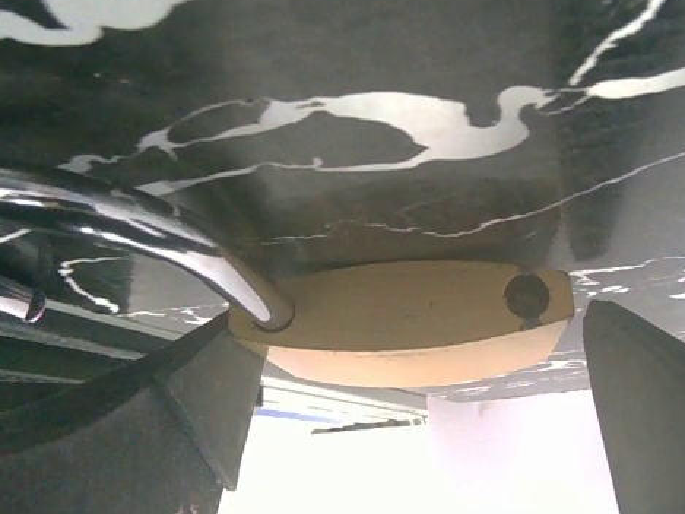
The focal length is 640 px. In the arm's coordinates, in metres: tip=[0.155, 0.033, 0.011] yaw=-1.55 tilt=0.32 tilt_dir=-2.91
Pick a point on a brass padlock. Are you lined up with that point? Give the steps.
Brass padlock: at (405, 319)
Spot straight below the gripper: (399, 295)
Offset right in the picture ≈ 0.002 m
Offset up in the picture ≈ 0.030 m (measured parallel to the ground, though from here the point appears below the landing spot)
Picture right, in the arm's axes = (cos(yaw), sin(yaw)) = (cos(-1.55), sin(-1.55)) = (0.021, -1.000)
Picture up, in the arm's axes = (-sin(yaw), cos(yaw)) = (1.000, 0.021)
Move = offset right * picture right + offset up * picture up = 0.002 * (0.021, -1.000) + 0.030 * (1.000, 0.021) = (0.030, -0.001) m
New position = tip + move = (0.155, 0.033) + (0.030, -0.001) = (0.185, 0.032) m
Length of the move = sqrt(0.030^2 + (-0.001)^2) = 0.030 m
Lined up (within 0.02 m)? 0.030 >= 0.02, so no
